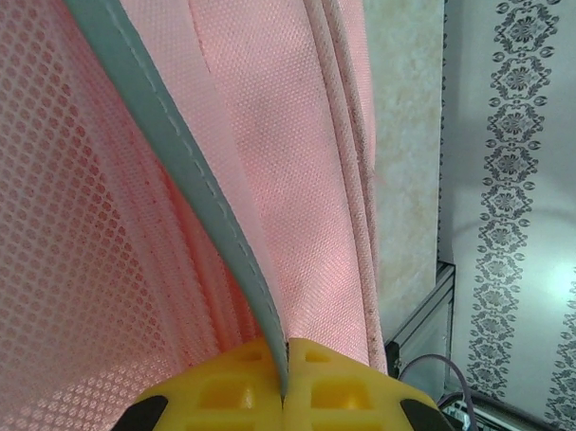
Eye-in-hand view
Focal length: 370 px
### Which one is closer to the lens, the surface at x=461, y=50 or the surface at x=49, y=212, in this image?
the surface at x=49, y=212

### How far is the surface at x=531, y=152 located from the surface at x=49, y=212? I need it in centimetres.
60.1 cm

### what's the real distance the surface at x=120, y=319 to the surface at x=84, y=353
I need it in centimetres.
1.2 cm

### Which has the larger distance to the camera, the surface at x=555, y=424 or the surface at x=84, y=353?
the surface at x=555, y=424

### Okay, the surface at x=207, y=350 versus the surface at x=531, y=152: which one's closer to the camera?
the surface at x=207, y=350

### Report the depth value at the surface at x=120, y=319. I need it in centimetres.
9.5 cm

